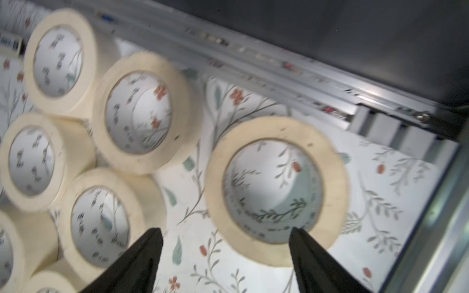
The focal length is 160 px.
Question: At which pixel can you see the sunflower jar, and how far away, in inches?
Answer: Not in this picture.

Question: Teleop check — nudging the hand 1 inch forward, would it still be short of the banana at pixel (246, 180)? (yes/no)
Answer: Not in frame.

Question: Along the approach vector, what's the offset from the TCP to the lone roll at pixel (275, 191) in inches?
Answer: Roughly 2.8 inches.

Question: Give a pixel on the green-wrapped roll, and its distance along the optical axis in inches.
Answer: No green-wrapped roll in view.

